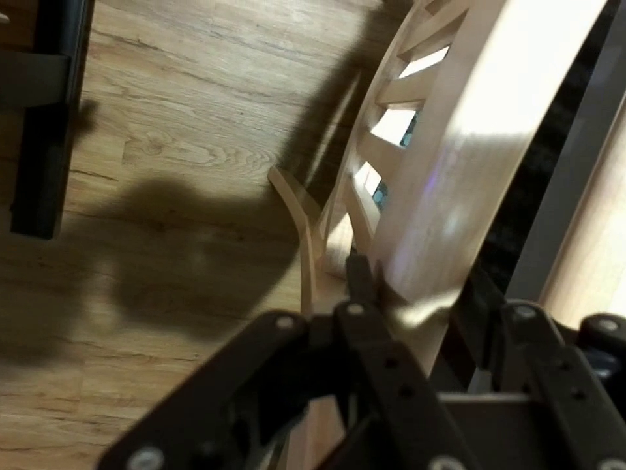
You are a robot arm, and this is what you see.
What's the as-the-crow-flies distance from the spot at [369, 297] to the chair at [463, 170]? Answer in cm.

Estimated: 4.5 centimeters.

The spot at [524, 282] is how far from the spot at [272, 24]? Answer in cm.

It's about 78.1 centimeters.

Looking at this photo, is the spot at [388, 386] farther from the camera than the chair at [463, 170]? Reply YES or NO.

NO.

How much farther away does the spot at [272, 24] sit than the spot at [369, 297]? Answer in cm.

Approximately 80.5 centimeters.

